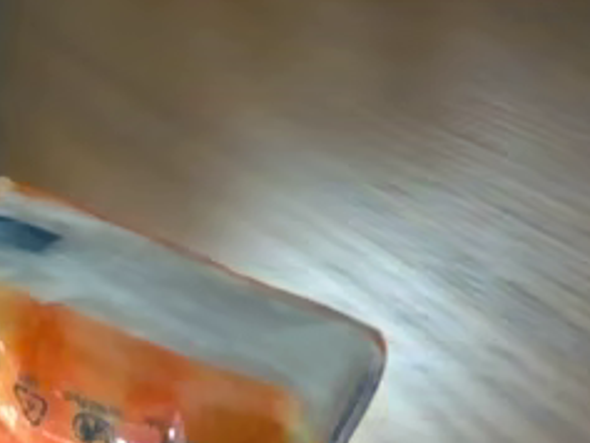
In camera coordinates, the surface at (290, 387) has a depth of 89 millimetres.
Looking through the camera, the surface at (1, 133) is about 451 millimetres away.
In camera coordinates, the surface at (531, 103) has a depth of 173 millimetres.
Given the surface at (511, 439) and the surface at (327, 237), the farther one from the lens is the surface at (327, 237).
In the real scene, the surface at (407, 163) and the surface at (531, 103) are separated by 37 millimetres, point to point.
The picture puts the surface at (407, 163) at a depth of 202 millimetres.
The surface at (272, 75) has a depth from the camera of 240 millimetres.
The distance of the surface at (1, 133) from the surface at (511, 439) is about 357 millimetres.
